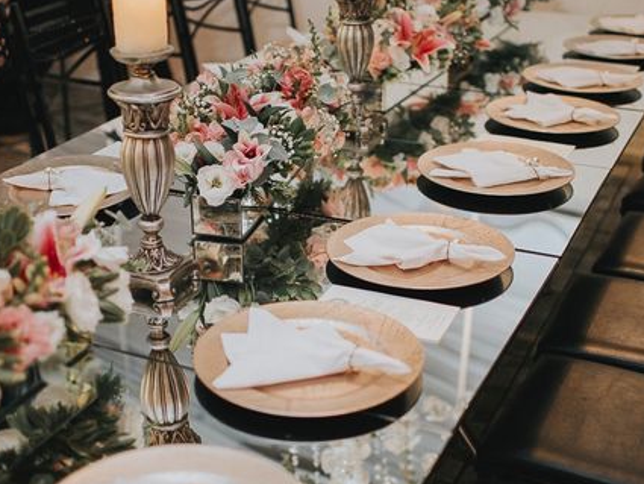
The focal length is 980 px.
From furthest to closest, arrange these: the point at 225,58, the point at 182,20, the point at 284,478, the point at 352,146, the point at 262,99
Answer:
the point at 225,58
the point at 182,20
the point at 352,146
the point at 262,99
the point at 284,478

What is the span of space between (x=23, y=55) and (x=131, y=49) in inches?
44.3

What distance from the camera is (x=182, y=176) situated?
1.59 metres

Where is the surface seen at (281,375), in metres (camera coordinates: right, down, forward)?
(-0.05, 0.16, 1.18)

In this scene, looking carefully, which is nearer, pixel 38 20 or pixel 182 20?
pixel 38 20

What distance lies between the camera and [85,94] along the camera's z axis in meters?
5.26

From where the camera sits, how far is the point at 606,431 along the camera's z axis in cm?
157

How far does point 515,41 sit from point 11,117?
2.63 meters

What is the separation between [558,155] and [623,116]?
1.56ft

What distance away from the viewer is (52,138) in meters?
2.49

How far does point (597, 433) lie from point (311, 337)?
0.59 m

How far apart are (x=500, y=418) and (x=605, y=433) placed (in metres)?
0.16

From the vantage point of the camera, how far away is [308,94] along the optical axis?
176 cm

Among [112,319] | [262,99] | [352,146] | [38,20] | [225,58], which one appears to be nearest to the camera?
[112,319]

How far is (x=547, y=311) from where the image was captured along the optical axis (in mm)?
3078

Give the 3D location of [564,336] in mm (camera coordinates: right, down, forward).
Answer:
(460, 179, 1882)

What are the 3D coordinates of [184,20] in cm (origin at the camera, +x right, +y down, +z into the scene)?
(-44, -71, 315)

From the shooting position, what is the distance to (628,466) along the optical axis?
1.49 meters

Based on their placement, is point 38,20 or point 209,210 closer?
point 209,210

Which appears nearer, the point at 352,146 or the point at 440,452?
the point at 440,452

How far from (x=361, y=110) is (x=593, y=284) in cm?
62

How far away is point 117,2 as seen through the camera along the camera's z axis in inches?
53.0

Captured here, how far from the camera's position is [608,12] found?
397 centimetres
